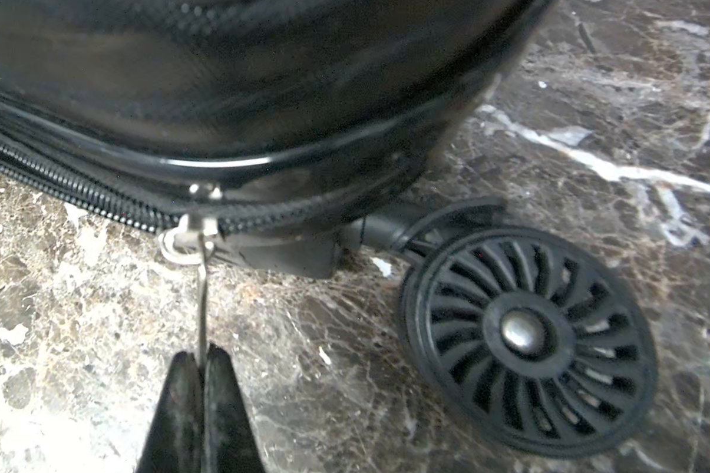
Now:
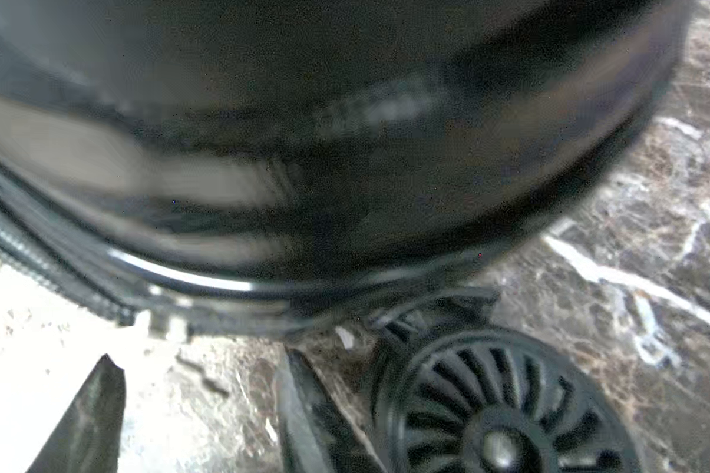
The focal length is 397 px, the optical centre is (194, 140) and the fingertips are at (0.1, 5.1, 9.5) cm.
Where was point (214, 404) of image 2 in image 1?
[269, 341]
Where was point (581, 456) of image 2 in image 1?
[592, 323]
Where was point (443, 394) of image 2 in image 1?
[462, 290]
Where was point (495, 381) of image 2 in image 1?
[507, 271]
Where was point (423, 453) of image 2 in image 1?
[449, 342]
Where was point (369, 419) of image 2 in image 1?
[402, 326]
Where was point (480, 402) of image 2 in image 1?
[496, 290]
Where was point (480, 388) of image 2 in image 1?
[494, 279]
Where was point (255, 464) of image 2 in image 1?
[313, 386]
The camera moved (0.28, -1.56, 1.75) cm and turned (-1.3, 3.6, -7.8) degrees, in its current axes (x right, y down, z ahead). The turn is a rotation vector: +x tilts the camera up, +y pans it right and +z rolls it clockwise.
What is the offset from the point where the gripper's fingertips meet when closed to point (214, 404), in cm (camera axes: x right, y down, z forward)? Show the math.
Match in image 1: (269, 341)
Lens distortion: small
Without the rotation = (269, 341) rotated by (1.3, -3.6, 7.8) degrees = (216, 335)
Shift in y = 335 − 404 = -69 px
Pixels from centre = 335 − 140 = 195 px
Depth = (focal length × move down − pixels from centre × move ahead) / shift = (397 × (-1.56) − 195 × 1.75) / (-69) = (-619.32 − 341.25) / (-69) = -960.57 / (-69) = 13.9 cm
Right of the camera ≈ 0.7 cm
Down from the camera ≈ 8.6 cm
Offset = (right, down, depth) − fingertips = (0.7, 8.6, 13.9) − (0.1, 5.1, 9.5) = (0.6, 3.5, 4.4) cm
Would closing now pinch that exact spot? no
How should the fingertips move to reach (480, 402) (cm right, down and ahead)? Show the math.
Match in image 1: (496, 290)
Lens distortion: small, but non-square pixels can throw off triangulation
Depth by eye ≈ 11.7 cm
Right of the camera ≈ 8.5 cm
Down from the camera ≈ 7.2 cm
Offset = (right, down, depth) − fingertips = (8.5, 7.2, 11.7) − (0.1, 5.1, 9.5) = (8.4, 2.1, 2.2) cm
Would closing now pinch that exact spot? no
